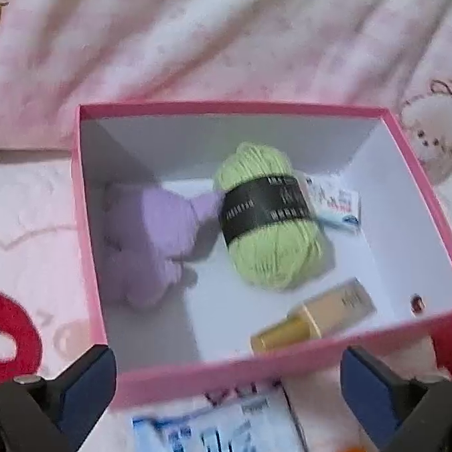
(1) When handing tools across in bottom-to-top image order, which of the gold bottle at (316, 324) or the green yarn ball passes over first?
Solution: The gold bottle.
(2) With y pointing up, when moving the mouse from the gold bottle at (316, 324) to the purple plush toy, is the vertical offset negative or positive?
Solution: Positive.
(3) A box must be placed so both the purple plush toy and the green yarn ball are to its right in the image. Which one should it sit just beside, the purple plush toy or the green yarn ball?
Solution: The purple plush toy.
(4) If a tool sweeps the purple plush toy leftward in the camera image, does the purple plush toy get closer to the green yarn ball?
Solution: No.
